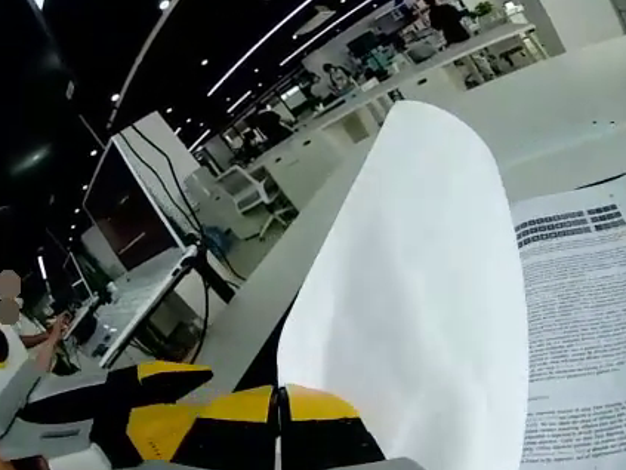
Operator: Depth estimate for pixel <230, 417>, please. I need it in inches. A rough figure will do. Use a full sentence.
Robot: Seen from the camera, pixel <230, 417> lies at a depth of 3 inches.
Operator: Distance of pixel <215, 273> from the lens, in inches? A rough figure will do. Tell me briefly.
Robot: Along the camera's viewing axis, pixel <215, 273> is 28 inches out.
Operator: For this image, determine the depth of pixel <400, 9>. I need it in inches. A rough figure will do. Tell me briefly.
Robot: The image puts pixel <400, 9> at a depth of 152 inches.
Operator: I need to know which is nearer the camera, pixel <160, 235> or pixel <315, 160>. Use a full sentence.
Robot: In the comparison between pixel <160, 235> and pixel <315, 160>, the closer to the camera is pixel <160, 235>.
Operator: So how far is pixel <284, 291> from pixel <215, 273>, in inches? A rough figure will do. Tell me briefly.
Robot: The distance from pixel <284, 291> to pixel <215, 273> is 11 inches.
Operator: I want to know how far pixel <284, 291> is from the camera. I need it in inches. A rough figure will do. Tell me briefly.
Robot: From the lens, pixel <284, 291> is about 19 inches away.
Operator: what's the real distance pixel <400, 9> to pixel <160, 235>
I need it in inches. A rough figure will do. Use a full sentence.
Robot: A string stretched from pixel <400, 9> to pixel <160, 235> would measure 204 inches.
